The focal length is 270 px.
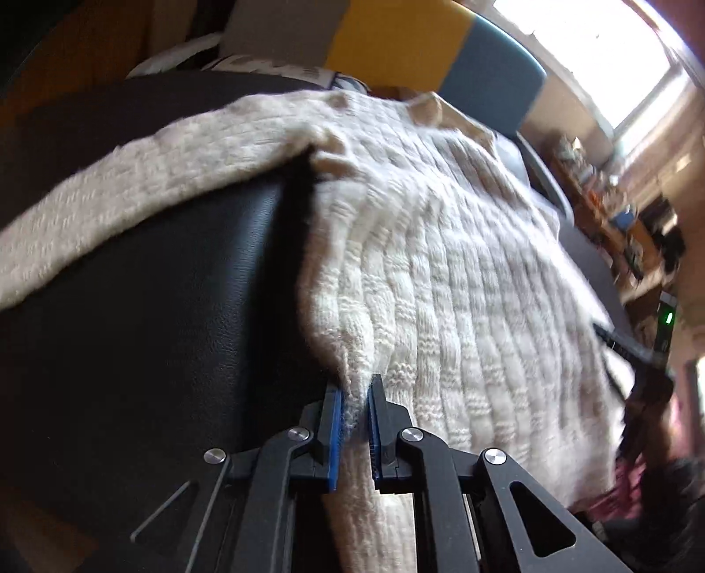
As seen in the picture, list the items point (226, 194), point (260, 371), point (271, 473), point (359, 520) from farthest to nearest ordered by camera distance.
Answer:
point (226, 194) > point (260, 371) > point (359, 520) > point (271, 473)

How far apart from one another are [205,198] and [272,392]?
13.3 centimetres

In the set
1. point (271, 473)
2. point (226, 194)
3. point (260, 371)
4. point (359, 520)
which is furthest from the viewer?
point (226, 194)

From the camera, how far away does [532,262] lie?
0.21 meters

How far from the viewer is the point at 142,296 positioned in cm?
11.7

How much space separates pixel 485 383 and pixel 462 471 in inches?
3.91

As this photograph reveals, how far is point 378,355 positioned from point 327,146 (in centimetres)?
16.6

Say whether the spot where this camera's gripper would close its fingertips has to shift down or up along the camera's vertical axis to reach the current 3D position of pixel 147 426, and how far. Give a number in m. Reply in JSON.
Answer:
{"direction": "down", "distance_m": 0.022}

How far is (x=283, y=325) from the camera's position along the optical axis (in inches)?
5.57

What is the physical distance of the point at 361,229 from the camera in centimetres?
15.7

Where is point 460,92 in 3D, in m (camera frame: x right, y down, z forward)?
(0.375, -0.746, 0.656)

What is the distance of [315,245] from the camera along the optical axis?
0.471 feet

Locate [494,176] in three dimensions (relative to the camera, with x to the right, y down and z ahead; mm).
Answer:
(165, -154, 256)

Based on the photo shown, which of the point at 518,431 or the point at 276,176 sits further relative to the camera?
the point at 276,176

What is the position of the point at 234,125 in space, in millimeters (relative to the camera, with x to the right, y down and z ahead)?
(-102, -159, 178)

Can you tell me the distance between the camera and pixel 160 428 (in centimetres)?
9.8

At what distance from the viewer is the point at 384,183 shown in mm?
176

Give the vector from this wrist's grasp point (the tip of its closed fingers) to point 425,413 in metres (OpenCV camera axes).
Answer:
(0.039, 0.020, 0.003)

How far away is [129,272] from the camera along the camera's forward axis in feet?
0.39

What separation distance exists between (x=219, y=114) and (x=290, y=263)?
0.591 ft

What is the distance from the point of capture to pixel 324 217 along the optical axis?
14.9 cm

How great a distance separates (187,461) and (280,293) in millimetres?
103

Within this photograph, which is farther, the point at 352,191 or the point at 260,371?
the point at 352,191

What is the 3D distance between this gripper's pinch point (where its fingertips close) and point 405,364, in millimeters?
30

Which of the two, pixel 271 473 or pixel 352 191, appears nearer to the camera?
pixel 271 473

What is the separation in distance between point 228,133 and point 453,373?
244 millimetres

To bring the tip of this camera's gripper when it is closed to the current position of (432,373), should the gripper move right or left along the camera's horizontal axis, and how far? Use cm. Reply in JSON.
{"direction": "right", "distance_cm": 4.5}
